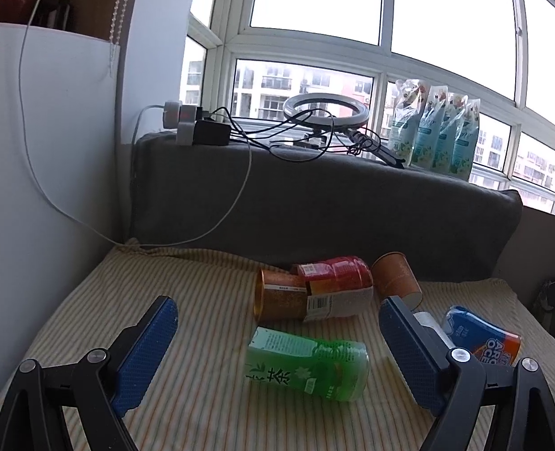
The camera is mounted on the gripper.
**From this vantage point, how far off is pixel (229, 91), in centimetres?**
109.1 centimetres

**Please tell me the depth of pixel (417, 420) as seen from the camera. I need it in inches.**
8.2 inches

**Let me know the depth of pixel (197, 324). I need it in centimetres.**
32.5 centimetres

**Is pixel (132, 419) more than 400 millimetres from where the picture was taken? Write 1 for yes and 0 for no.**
0

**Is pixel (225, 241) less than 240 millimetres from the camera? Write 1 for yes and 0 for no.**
0

